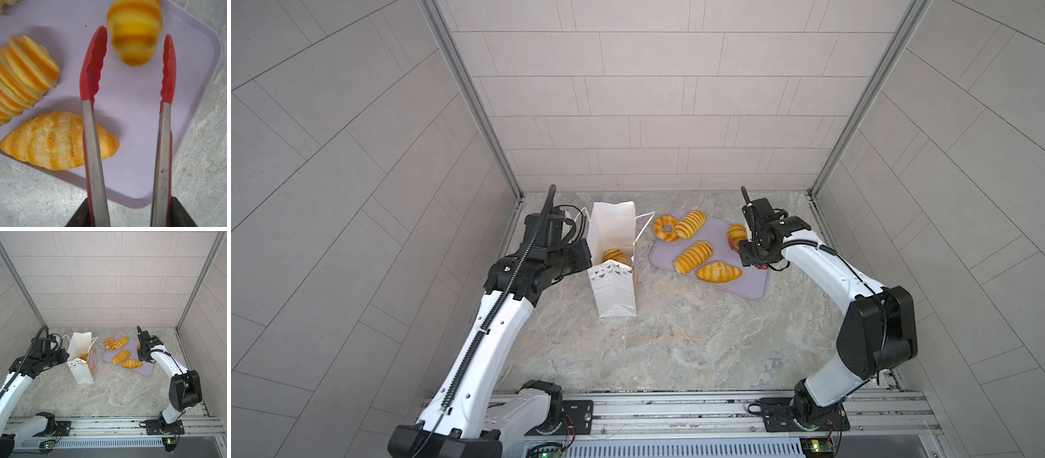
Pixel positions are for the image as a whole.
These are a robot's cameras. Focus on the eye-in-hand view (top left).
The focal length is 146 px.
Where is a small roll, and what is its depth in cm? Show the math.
Pixel: (135, 24)
Edge pixels: (106, 24), (162, 24)
Span in pixels = 162 - 106 = 56 px
Physical span ≈ 6.6 cm
Depth = focal length · physical span / span in pixels = 146 · 6.6 / 56 = 17.2 cm
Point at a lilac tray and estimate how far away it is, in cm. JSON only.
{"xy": [132, 117], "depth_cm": 21.4}
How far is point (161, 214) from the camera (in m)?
0.09
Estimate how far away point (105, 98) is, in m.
0.21
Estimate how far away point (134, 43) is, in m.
0.17
